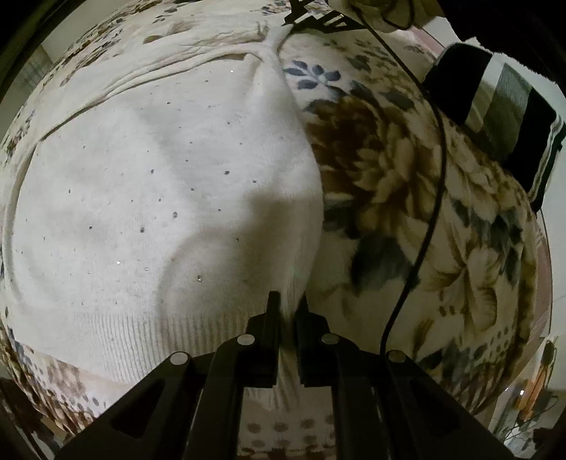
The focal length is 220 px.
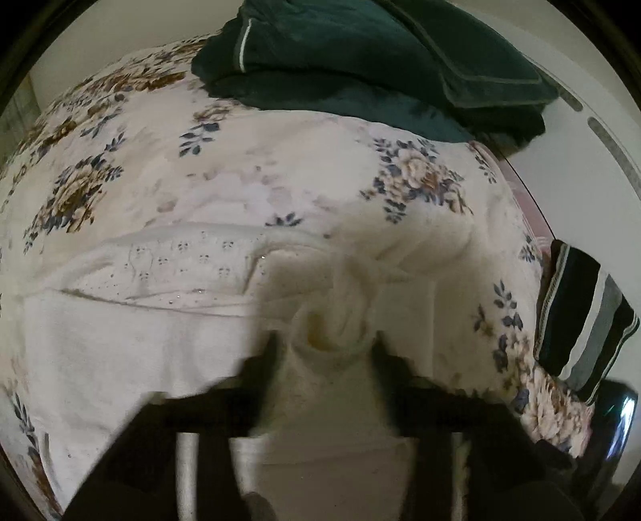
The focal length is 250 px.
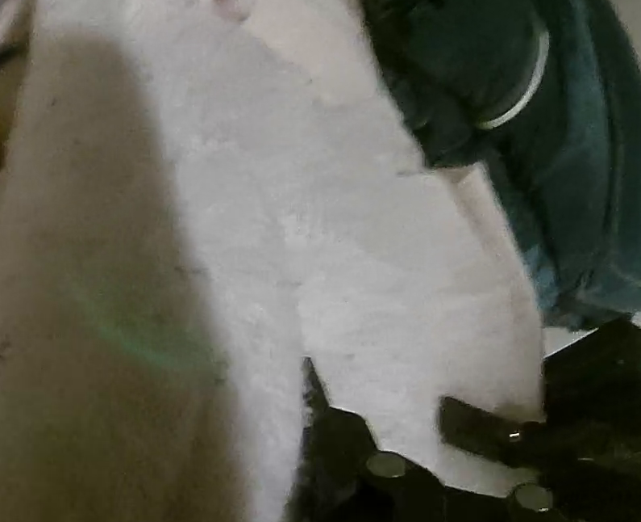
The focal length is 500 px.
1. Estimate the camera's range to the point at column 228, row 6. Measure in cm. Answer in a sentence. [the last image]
The depth is 22 cm.
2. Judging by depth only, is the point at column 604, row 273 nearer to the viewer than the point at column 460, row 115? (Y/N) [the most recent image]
N
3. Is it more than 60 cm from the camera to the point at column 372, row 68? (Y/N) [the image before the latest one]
N
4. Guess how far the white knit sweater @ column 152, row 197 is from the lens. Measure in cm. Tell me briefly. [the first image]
Estimated at 13 cm.
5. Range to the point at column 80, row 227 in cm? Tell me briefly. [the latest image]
Estimated at 10 cm.
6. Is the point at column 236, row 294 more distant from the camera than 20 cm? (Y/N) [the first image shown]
N
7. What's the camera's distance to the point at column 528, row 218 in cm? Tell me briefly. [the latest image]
49 cm.
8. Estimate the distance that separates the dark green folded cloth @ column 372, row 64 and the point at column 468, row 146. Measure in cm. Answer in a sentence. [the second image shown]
I'd say 30 cm.
